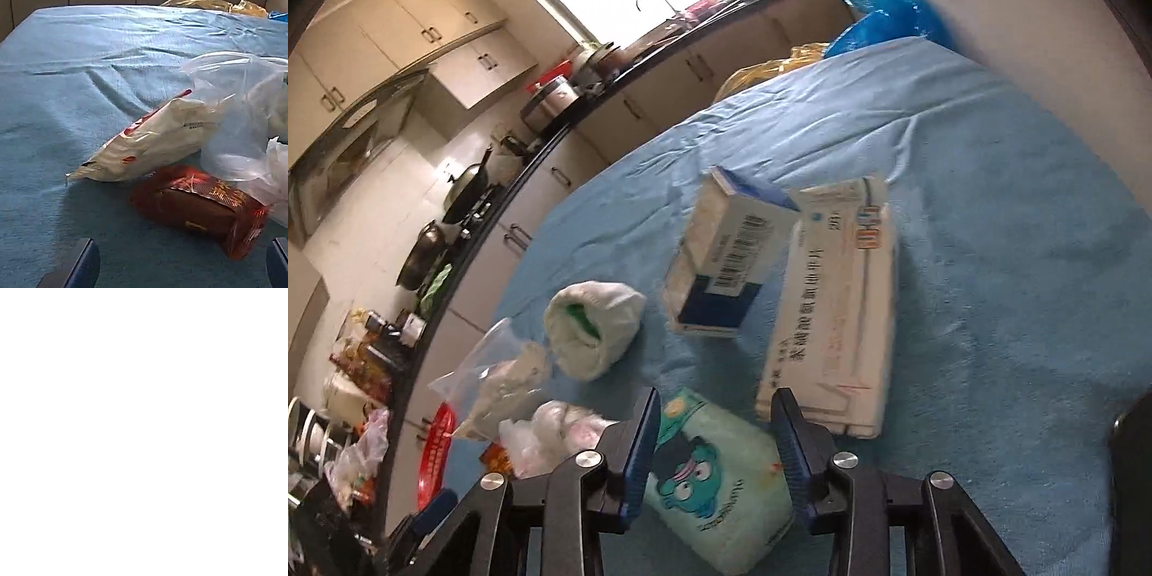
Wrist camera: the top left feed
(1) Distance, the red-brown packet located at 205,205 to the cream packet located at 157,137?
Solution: 4.8 centimetres
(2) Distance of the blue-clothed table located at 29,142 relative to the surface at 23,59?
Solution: 16.8 centimetres
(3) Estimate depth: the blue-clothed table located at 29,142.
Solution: 23.0 centimetres
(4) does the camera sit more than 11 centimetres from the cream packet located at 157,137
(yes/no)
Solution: yes
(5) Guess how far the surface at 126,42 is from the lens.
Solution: 38.9 centimetres
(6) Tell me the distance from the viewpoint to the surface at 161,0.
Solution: 147.2 centimetres
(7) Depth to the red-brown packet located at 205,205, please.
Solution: 15.2 centimetres
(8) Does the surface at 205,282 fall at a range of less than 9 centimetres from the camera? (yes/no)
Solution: no
